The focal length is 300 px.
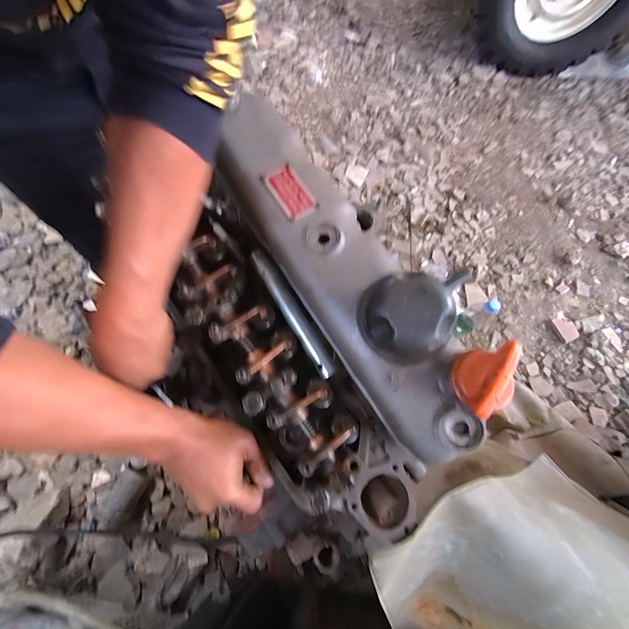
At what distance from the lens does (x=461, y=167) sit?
4.231ft

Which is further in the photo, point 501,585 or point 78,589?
point 78,589

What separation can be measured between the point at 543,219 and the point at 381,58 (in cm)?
118.0

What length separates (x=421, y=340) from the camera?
9.36 inches

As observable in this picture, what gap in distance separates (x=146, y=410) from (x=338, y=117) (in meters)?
1.56

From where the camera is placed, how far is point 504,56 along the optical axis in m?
1.51

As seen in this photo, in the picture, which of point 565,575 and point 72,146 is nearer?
point 565,575

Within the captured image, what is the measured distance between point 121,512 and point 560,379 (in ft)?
4.31

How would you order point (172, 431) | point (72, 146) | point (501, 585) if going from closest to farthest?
point (172, 431), point (501, 585), point (72, 146)

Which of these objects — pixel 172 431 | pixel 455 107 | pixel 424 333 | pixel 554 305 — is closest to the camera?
pixel 424 333

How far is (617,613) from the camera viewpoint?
0.33 metres

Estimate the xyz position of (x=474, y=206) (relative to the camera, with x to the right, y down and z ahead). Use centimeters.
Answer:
(64.3, -43.5, 120.5)

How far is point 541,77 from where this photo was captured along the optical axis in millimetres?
1547

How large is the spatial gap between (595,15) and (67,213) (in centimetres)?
204.7

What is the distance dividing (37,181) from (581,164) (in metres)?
1.91

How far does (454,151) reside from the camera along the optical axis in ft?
4.45

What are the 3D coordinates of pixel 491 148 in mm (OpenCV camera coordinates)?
(797, -745, 1346)

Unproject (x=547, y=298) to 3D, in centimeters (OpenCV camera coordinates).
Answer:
(82.8, -5.8, 106.5)

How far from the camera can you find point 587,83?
1481mm

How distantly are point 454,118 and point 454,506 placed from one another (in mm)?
1660

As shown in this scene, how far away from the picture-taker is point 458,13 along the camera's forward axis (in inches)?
71.37

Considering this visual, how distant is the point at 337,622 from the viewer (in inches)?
22.52
